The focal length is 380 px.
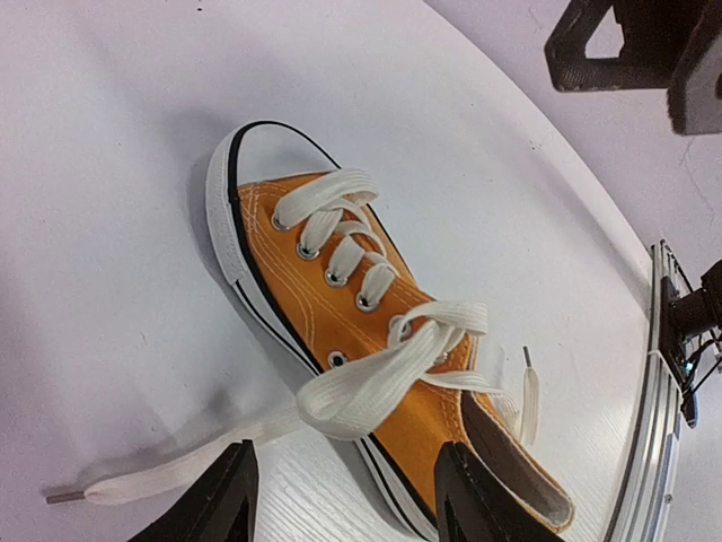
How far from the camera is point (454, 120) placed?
0.379m

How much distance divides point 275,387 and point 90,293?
9.8 cm

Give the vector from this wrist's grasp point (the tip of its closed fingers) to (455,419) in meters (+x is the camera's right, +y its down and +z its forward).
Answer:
(0.040, 0.009, 0.045)

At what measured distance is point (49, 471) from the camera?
0.106m

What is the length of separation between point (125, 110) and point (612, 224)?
0.605 meters

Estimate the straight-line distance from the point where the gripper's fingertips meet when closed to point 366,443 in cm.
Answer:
7.5

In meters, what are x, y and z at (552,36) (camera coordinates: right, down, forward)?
(0.058, -0.065, 0.087)

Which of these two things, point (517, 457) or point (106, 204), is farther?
point (106, 204)

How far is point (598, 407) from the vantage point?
277mm

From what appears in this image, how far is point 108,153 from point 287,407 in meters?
0.170

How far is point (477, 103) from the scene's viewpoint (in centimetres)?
43.5

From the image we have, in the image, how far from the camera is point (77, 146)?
0.176 metres

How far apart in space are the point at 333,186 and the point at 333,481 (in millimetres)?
135

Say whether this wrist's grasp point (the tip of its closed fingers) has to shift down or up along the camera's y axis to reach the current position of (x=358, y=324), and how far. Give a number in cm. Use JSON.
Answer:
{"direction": "up", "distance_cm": 2.7}

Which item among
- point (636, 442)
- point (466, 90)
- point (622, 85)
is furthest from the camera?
point (466, 90)

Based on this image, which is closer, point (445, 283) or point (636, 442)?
point (445, 283)

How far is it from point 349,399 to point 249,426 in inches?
2.89

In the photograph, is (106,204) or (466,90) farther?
(466,90)

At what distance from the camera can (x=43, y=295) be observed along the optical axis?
0.137 metres

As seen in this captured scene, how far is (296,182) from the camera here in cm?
17.6

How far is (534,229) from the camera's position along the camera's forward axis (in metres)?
0.350

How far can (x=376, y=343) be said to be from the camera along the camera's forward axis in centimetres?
15.4

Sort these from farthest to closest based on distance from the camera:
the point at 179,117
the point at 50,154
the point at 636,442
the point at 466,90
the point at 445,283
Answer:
the point at 466,90
the point at 636,442
the point at 445,283
the point at 179,117
the point at 50,154

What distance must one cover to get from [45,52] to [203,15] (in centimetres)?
14.8

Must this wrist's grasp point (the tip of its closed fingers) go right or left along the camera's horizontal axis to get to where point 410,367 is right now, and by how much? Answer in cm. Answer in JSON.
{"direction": "right", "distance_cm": 1.8}

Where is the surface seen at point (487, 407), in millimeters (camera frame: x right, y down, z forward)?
(60, 63, 153)

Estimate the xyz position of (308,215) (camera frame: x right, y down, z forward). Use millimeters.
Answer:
(-18, -20, 158)
